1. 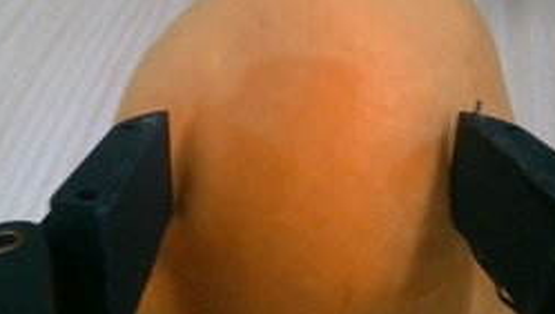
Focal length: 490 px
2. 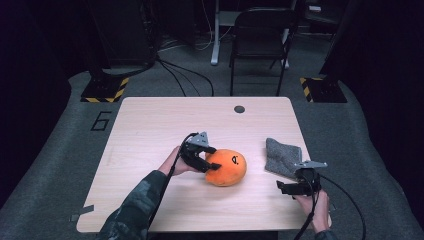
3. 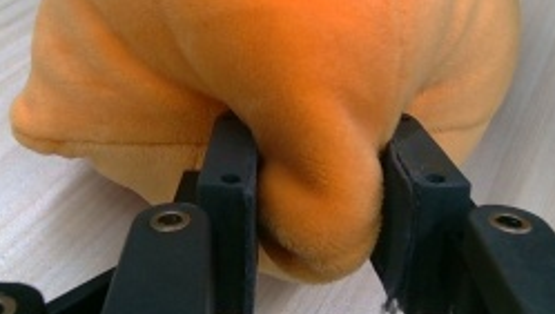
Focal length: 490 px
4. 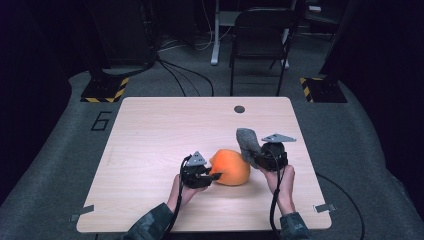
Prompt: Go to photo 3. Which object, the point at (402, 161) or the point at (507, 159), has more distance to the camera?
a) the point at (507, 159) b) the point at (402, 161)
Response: a

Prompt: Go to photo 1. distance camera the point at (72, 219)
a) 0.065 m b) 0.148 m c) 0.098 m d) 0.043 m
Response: a

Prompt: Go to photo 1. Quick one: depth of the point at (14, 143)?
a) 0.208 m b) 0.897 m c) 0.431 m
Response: a

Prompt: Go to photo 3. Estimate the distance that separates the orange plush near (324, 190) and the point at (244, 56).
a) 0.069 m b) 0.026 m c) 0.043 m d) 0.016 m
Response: b

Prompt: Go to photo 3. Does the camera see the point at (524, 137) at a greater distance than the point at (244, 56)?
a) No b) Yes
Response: b

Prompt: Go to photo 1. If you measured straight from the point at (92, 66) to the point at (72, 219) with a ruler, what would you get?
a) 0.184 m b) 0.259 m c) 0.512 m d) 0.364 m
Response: a

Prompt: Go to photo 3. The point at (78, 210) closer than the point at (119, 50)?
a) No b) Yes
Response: a

